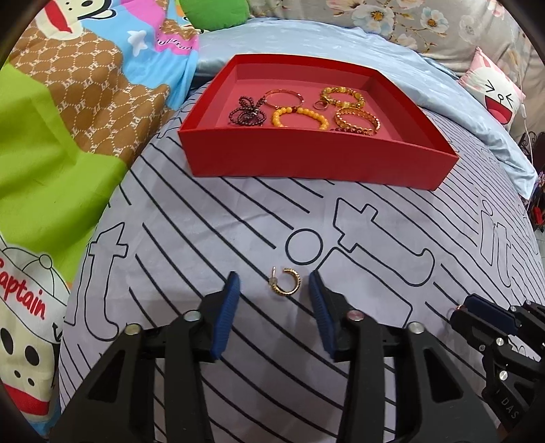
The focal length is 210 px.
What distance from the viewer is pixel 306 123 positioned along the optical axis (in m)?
0.215

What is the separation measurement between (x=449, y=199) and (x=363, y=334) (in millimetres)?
201

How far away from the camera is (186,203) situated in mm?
154

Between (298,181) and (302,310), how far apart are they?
0.329 ft

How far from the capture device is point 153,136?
212 millimetres

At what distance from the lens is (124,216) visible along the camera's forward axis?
145 mm

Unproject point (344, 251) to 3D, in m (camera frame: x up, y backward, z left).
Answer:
(-0.020, -0.137, -0.050)

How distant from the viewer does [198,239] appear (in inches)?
5.46

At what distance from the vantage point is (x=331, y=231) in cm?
14.4

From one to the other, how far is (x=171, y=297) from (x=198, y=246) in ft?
0.128

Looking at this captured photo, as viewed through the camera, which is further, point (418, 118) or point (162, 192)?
point (418, 118)

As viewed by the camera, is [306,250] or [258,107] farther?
[258,107]

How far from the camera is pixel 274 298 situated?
121mm

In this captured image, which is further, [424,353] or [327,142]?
[327,142]

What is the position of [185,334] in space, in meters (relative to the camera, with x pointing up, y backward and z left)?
(-0.041, -0.064, 0.032)

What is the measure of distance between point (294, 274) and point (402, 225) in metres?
0.099

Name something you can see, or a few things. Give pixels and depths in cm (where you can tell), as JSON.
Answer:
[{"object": "red tray", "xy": [306, 163], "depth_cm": 15.4}, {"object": "colourful cartoon blanket", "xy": [68, 119]}, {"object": "gold hoop earring", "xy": [287, 282]}, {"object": "cartoon pillow", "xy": [494, 95]}, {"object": "light blue quilt", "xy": [425, 78], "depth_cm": 36.2}]

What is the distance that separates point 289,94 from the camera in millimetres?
258
